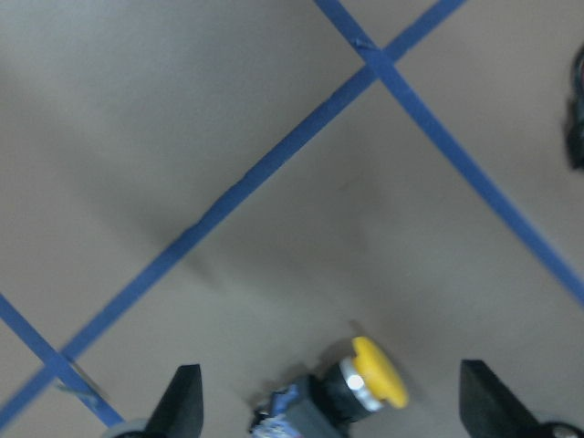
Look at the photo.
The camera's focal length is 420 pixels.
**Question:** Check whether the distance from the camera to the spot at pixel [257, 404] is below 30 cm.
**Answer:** Yes

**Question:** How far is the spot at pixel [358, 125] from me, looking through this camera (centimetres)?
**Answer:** 22.2 cm

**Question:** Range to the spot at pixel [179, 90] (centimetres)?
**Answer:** 22.3 cm

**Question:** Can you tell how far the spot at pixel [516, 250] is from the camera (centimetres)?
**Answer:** 22.7 cm

